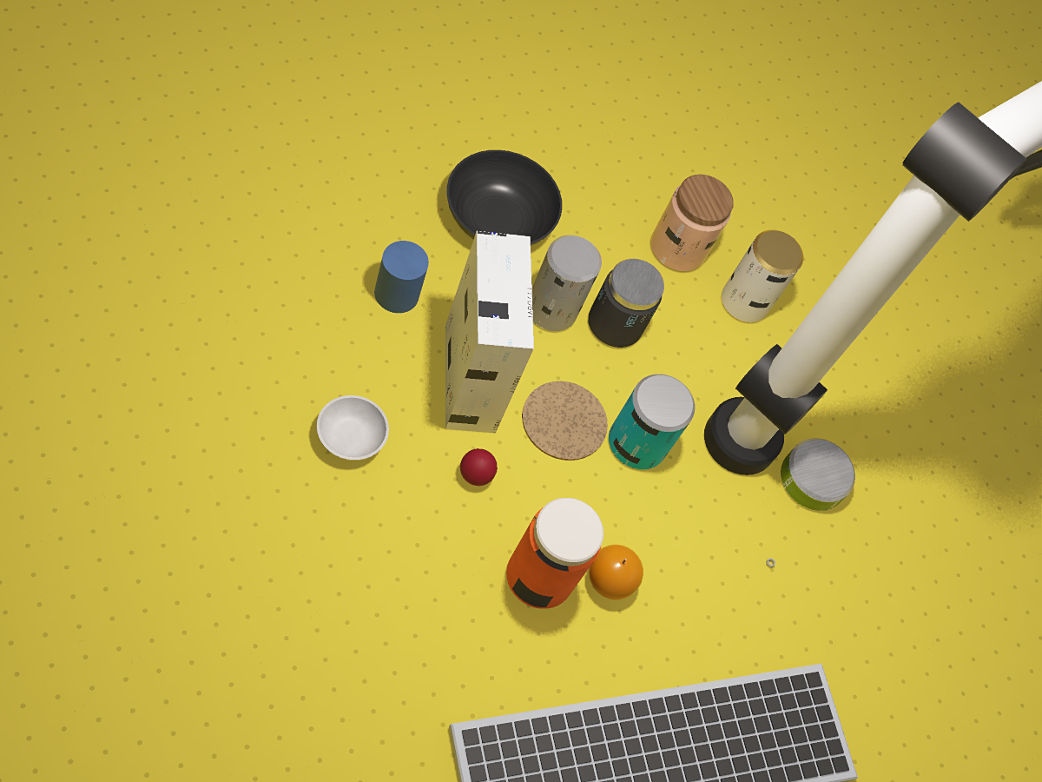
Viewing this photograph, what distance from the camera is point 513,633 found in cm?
149.8

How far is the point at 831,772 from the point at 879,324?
61.8cm

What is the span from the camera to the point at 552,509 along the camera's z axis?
1421 mm

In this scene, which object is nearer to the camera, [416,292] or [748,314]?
[416,292]

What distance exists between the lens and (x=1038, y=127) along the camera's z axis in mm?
1248

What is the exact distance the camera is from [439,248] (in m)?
1.719

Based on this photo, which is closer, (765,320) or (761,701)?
(761,701)

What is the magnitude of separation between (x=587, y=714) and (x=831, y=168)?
89.2 centimetres

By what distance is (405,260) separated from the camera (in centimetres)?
160.9

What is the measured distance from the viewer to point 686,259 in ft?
5.756

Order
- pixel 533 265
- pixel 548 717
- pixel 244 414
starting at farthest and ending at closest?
pixel 533 265 → pixel 244 414 → pixel 548 717

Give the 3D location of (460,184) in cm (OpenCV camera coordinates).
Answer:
(-7.7, -26.3, 174.4)

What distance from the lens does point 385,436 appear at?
1.549 meters

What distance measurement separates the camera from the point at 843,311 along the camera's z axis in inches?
54.22

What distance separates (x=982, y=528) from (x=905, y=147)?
59.6 cm

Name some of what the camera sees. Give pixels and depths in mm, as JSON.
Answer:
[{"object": "can", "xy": [817, 474], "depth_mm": 1640}]

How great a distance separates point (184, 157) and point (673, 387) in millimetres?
672

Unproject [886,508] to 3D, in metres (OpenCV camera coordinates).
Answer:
(0.449, 0.145, 1.681)
